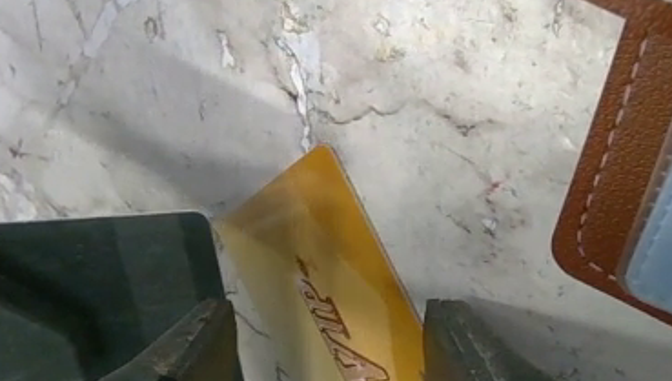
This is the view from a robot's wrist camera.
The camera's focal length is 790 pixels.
| distance from camera to pixel (193,166) | 203 mm |
| distance from camera to pixel (447,321) | 133 mm |
| distance from camera to pixel (490,197) | 135 mm |
